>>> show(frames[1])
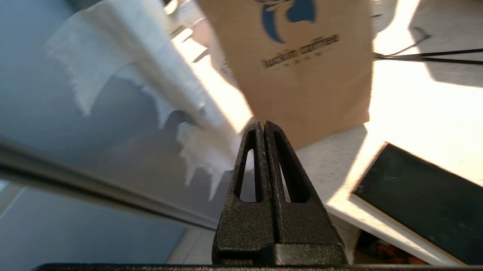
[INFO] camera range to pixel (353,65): 237 millimetres
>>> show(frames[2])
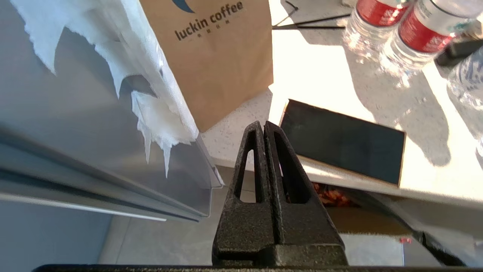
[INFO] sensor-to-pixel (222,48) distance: 250 millimetres
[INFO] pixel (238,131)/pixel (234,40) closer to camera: pixel (234,40)
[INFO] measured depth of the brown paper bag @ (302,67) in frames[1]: 230 millimetres
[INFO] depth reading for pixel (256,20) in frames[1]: 204 millimetres
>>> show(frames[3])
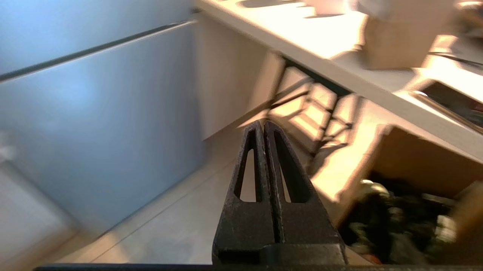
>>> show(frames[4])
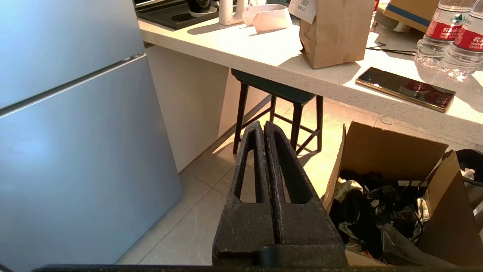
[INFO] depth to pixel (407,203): 1013 millimetres
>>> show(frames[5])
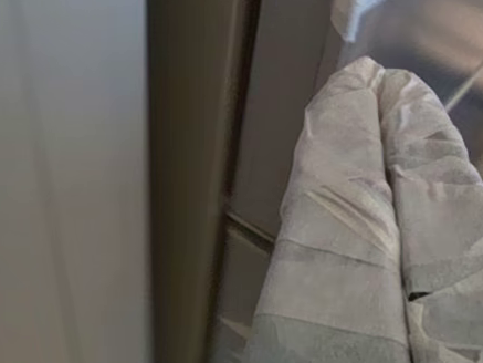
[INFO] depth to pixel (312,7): 313 millimetres
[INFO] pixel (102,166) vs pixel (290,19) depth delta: 60 millimetres
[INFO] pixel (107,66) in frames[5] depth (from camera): 337 millimetres
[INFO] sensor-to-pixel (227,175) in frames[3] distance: 1247 millimetres
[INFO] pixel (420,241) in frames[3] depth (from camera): 957 millimetres
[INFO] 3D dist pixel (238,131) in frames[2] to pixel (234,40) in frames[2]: 131 millimetres
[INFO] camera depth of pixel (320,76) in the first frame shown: 239 millimetres
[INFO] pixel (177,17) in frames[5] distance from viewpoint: 351 millimetres
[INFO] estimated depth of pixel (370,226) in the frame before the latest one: 994 millimetres
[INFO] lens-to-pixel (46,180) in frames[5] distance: 353 millimetres
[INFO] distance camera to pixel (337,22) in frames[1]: 207 millimetres
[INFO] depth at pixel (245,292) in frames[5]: 535 millimetres
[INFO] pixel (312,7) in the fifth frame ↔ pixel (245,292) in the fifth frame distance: 274 millimetres
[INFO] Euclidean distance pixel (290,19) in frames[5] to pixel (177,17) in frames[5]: 60 millimetres
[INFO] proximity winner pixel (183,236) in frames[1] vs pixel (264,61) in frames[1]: pixel (264,61) in frames[1]
